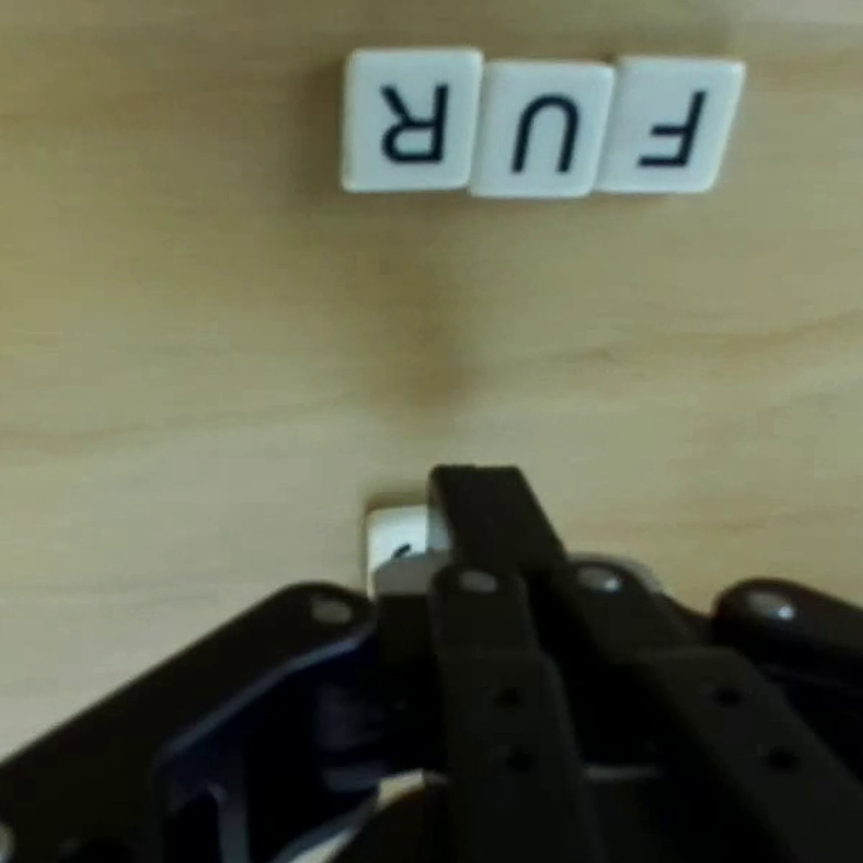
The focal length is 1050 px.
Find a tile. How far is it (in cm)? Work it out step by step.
Pixel: (411, 88)
Edge pixels: (412, 49), (412, 191)
Size in pixels = 191 - 49 = 142 px
Real size: about 2.0 cm
Depth = focal length * real size / size in pixels = 1050 * 2.0 / 142 = 14.8 cm
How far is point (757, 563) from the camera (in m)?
0.206
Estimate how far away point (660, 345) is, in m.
0.176
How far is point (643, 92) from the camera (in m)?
0.148
